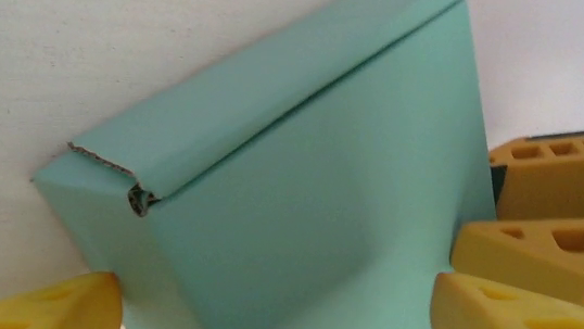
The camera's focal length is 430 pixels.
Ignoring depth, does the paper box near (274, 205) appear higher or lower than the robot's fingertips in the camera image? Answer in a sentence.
In the camera image, the paper box near (274, 205) appears higher than the robot's fingertips.
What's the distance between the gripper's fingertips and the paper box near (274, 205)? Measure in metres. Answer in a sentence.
The paper box near (274, 205) is located 0.03 metres from the end effector's fingertips.
